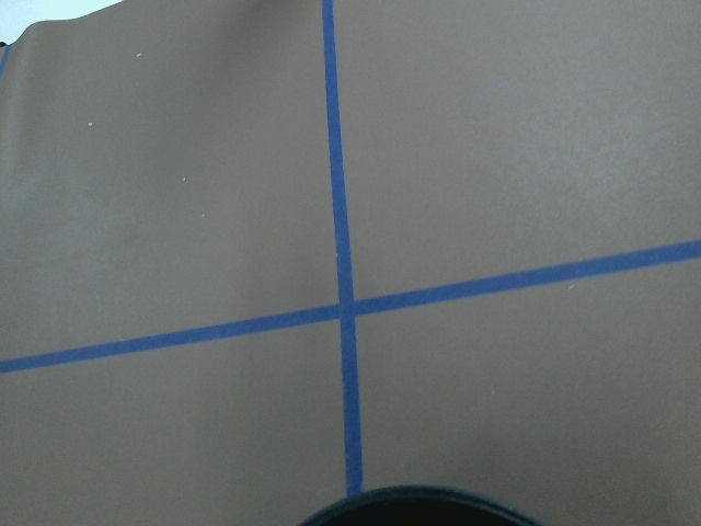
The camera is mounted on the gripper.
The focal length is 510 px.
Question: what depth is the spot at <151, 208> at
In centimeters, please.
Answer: The depth of the spot at <151, 208> is 41.4cm.

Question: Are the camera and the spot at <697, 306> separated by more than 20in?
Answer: no

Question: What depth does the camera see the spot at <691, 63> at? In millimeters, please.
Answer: The spot at <691, 63> has a depth from the camera of 319mm.

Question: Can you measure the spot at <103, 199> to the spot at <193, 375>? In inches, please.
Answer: The direct distance between the spot at <103, 199> and the spot at <193, 375> works out to 7.6in.

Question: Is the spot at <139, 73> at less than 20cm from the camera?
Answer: no

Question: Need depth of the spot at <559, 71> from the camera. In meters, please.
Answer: In camera coordinates, the spot at <559, 71> has a depth of 0.347m.

